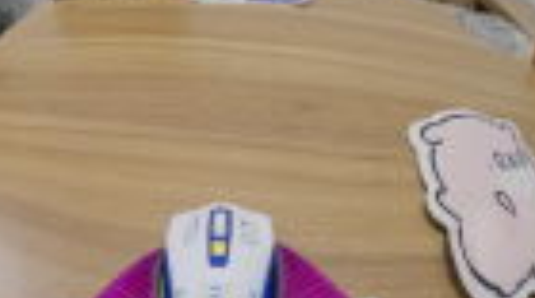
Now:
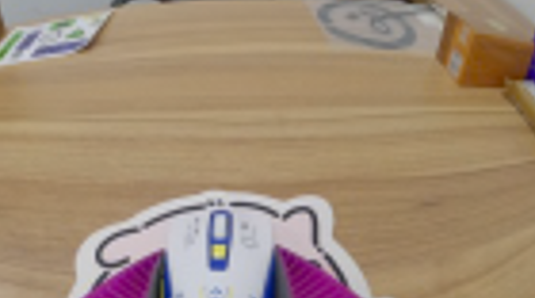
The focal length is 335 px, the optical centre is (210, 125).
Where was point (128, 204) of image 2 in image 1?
[418, 110]
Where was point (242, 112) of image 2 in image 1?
[450, 70]
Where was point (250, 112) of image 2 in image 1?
[454, 71]
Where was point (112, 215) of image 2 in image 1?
[413, 116]
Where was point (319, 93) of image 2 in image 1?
[482, 68]
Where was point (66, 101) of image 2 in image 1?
[318, 39]
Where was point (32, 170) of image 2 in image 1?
[326, 81]
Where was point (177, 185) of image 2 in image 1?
[440, 104]
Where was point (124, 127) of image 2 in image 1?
[383, 64]
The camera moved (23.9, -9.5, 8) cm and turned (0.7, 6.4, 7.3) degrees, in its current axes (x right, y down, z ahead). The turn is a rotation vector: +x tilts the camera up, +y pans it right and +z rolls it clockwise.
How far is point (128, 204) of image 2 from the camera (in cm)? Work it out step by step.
Match in image 1: (418, 110)
Lens distortion: too large to triangulate
Depth by eye ≈ 24.1 cm
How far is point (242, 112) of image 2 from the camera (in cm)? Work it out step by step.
Match in image 1: (450, 70)
Lens distortion: too large to triangulate
Depth by eye ≈ 31.4 cm
